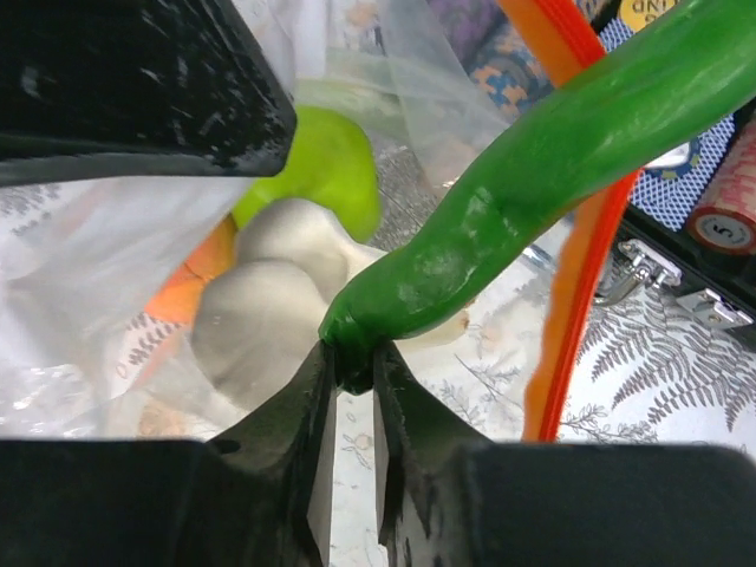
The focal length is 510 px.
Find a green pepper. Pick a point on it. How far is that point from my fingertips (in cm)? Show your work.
Where the fingertips would meet: at (354, 352), depth ≈ 14.9 cm
Green pepper: at (704, 58), depth ≈ 8.3 cm
Forward = object depth − fingertip depth = 8.3 − 14.9 = -6.6 cm
Right of the fingertips ≈ 5.8 cm
Down from the fingertips ≈ -5.6 cm
Straight-line distance = √(forward² + right² + down²) = √((-6.6)² + 5.8² + (-5.6)²) = 10.4 cm
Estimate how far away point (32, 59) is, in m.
0.060
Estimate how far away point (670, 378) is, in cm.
28.5
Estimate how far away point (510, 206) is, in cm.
10.5
